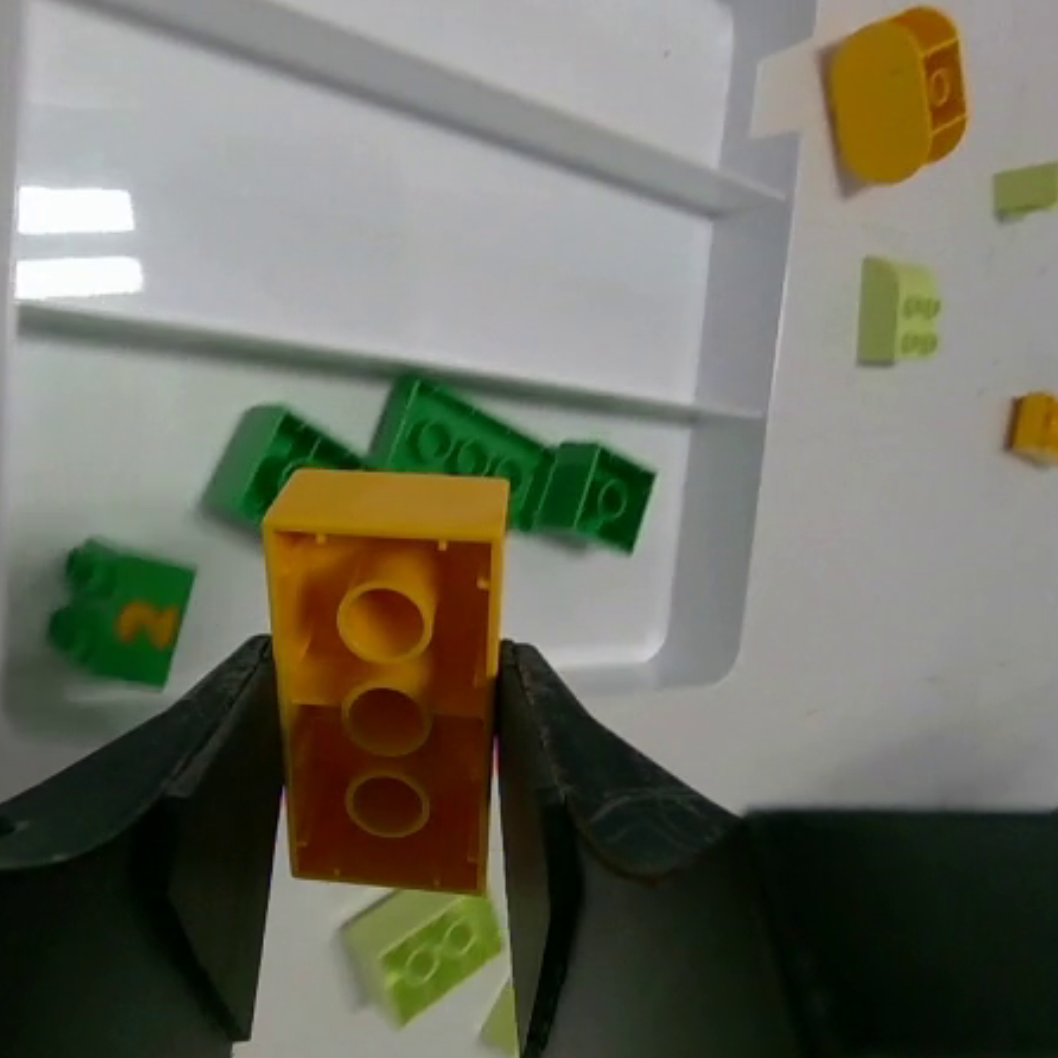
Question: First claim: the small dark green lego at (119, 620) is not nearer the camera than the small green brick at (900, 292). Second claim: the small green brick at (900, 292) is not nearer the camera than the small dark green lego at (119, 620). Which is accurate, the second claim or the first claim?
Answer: the second claim

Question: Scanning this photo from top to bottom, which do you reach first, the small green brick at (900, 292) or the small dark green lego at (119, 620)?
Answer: the small green brick

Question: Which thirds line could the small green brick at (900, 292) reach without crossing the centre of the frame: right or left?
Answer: right

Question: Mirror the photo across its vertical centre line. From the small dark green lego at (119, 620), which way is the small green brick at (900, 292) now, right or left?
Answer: left

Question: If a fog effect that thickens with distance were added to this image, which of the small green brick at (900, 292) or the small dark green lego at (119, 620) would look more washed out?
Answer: the small green brick

